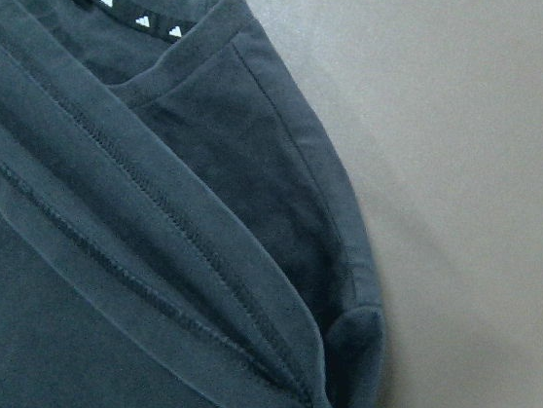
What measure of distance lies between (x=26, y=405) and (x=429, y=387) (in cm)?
16.6

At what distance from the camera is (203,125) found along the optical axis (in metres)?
0.197

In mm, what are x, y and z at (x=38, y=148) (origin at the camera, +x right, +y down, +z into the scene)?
(-104, -25, 202)

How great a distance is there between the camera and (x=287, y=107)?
19.0 cm

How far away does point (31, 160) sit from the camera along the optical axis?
20.2 centimetres

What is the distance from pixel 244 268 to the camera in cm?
17.2

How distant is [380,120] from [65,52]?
0.482ft

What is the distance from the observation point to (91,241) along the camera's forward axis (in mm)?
188

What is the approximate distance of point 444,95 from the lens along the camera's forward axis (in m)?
0.189

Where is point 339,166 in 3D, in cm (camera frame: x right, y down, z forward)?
(2.8, -1.5, 18.6)

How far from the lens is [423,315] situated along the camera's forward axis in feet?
0.576

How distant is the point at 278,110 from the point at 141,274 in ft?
0.288

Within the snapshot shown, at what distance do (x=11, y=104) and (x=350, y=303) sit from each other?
0.577ft

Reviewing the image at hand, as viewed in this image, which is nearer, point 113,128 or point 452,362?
point 452,362

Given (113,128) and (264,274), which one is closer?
(264,274)

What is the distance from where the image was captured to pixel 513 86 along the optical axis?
18.4cm

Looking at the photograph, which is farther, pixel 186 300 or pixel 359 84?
pixel 359 84

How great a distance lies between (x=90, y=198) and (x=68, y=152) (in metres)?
0.024

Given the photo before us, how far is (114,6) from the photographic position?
21.8 centimetres

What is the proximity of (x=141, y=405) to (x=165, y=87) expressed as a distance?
0.440ft

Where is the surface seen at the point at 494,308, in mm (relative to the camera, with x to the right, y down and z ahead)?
(86, 40, 171)
